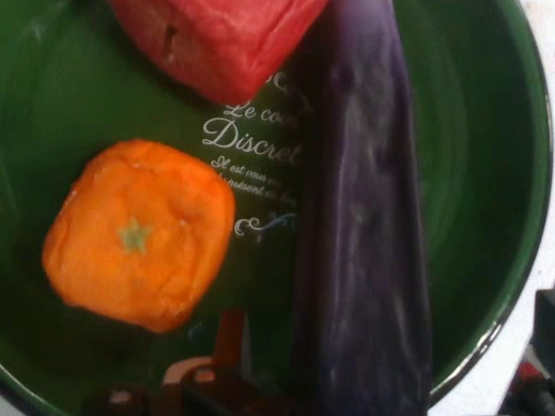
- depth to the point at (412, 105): 9in
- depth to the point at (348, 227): 8in
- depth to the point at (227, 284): 10in
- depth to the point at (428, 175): 11in
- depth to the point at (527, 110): 10in
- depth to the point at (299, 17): 8in
